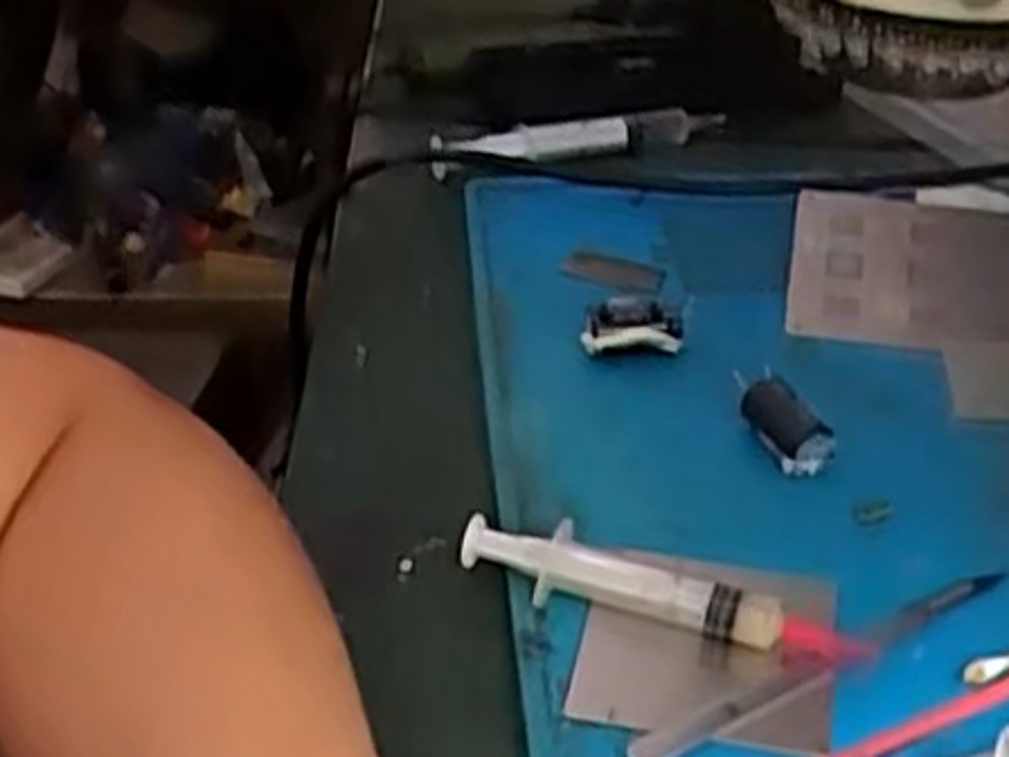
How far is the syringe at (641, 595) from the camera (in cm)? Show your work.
Edge pixels: (459, 550), (865, 642)
True size ≈ 11.2 cm
Size in the image = √((865 - 459)² + (642 - 550)²) = 416 px
Focal length ≈ 1440 px
Depth = focal length · true size / size in the image = 1440 · 11.2 / 416 = 38.8 cm
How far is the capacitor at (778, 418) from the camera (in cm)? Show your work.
Edge pixels: (734, 371), (812, 475)
True size ≈ 4.2 cm
Size in the image = √((812 - 734)² + (475 - 371)²) = 130 px
Depth = focal length · true size / size in the image = 1440 · 4.2 / 130 = 46.5 cm
